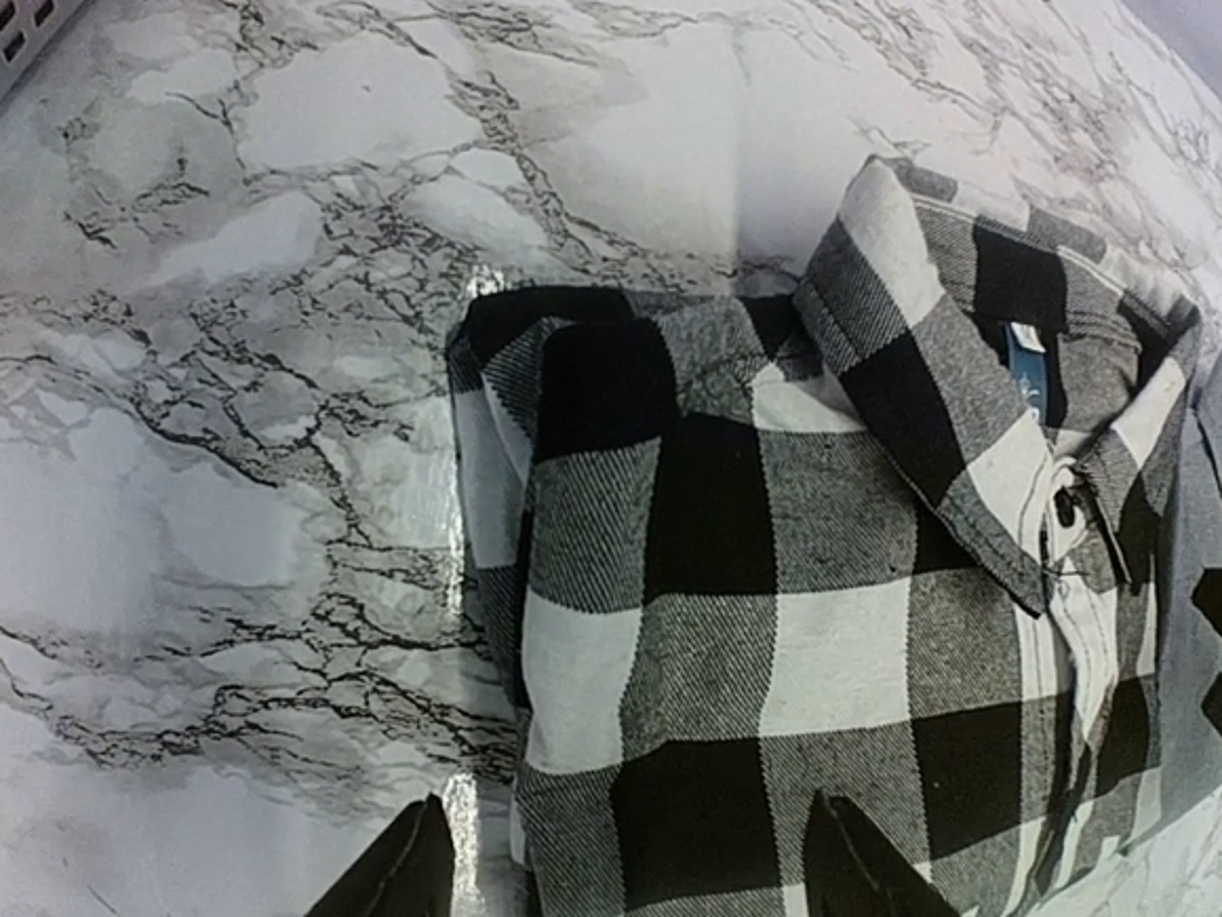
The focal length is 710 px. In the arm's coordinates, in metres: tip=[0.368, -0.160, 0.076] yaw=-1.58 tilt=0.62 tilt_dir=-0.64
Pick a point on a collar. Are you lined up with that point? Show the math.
Collar: pixel (925, 380)
Where the gripper would land if lowered vertically: (561, 766)
Error right in the image: about 0.082 m
Error up in the image: about 0.075 m
Image right, in the arm's axes = (cos(yaw), sin(yaw)) = (cos(-1.58), sin(-1.58)) = (-0.009, -1.000)
Image up, in the arm's axes = (-sin(yaw), cos(yaw)) = (1.000, -0.009)
Move = error right * image right + error up * image up = 0.082 * (-0.009, -1.000) + 0.075 * (1.000, -0.009) = (0.074, -0.083) m
New position = tip + move = (0.368, -0.160) + (0.074, -0.083) = (0.442, -0.243) m
Distance to move = sqrt(0.074^2 + (-0.083)^2) = 0.111 m
Lined up (within 0.02 m)? 0.111 >= 0.02, so no
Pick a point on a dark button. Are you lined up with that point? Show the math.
Dark button: pixel (1065, 506)
Where the gripper would land if lowered vertically: (561, 766)
Error right in the image: about 0.148 m
Error up in the image: about 0.044 m
Image right, in the arm's axes = (cos(yaw), sin(yaw)) = (cos(-1.58), sin(-1.58)) = (-0.009, -1.000)
Image up, in the arm's axes = (-sin(yaw), cos(yaw)) = (1.000, -0.009)
Move = error right * image right + error up * image up = 0.148 * (-0.009, -1.000) + 0.044 * (1.000, -0.009) = (0.043, -0.148) m
New position = tip + move = (0.368, -0.160) + (0.043, -0.148) = (0.411, -0.308) m
Distance to move = sqrt(0.043^2 + (-0.148)^2) = 0.154 m
Lined up (within 0.02 m)? 0.154 >= 0.02, so no
